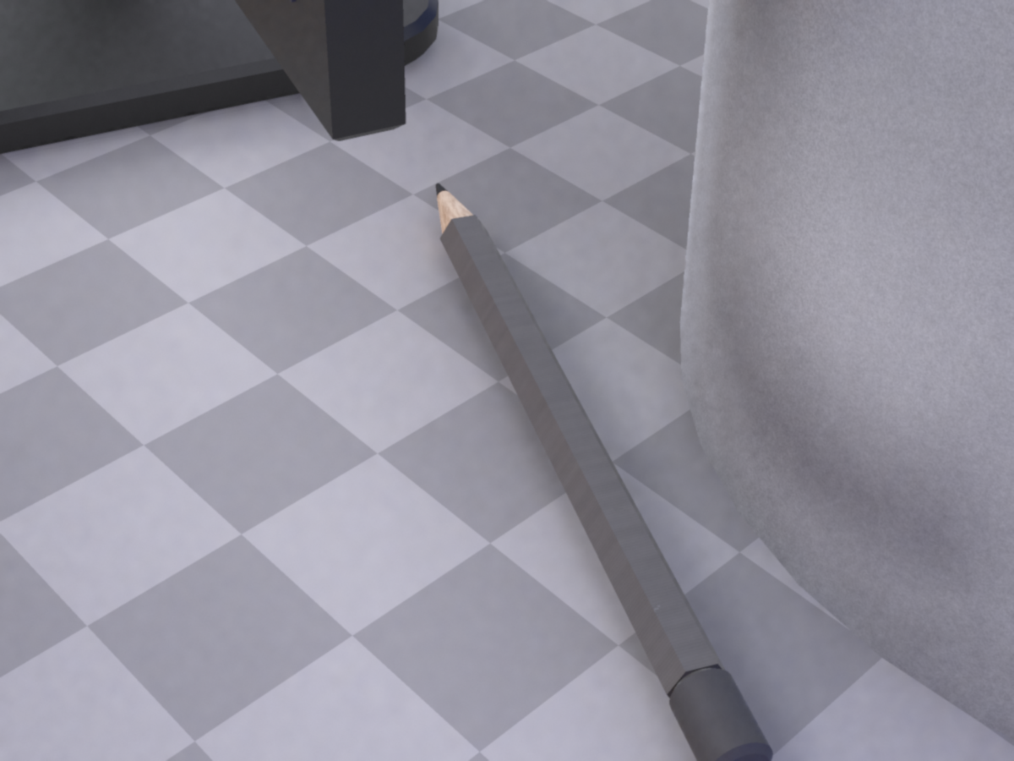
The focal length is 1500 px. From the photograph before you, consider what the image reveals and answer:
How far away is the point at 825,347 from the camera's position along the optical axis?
203 millimetres

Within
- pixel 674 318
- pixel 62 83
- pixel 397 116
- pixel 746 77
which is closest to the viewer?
pixel 397 116

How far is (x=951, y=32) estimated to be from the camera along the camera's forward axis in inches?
6.41

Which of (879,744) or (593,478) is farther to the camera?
(593,478)

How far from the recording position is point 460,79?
347 millimetres

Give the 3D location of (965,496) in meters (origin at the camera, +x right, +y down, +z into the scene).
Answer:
(0.059, 0.015, 0.192)

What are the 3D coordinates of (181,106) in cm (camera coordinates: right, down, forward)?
(-7.1, -6.0, 32.7)

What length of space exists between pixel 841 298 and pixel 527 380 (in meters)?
0.071

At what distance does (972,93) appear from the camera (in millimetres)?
164

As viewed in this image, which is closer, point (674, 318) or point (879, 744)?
point (879, 744)

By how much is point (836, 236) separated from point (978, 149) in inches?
1.16

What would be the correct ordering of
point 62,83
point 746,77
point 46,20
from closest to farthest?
point 746,77 < point 62,83 < point 46,20

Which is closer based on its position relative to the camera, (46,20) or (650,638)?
(650,638)

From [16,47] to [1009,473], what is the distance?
242 mm

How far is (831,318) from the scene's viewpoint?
0.199 metres

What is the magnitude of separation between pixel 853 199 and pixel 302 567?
3.96 inches

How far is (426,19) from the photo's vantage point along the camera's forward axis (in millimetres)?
350

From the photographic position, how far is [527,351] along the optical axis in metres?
0.257

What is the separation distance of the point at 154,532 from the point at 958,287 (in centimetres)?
12.8

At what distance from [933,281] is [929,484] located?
3.0 centimetres

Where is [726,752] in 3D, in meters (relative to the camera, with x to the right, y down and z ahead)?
(0.029, 0.049, 0.195)

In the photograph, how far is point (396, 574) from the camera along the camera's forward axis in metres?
0.230

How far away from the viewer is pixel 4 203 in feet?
0.998
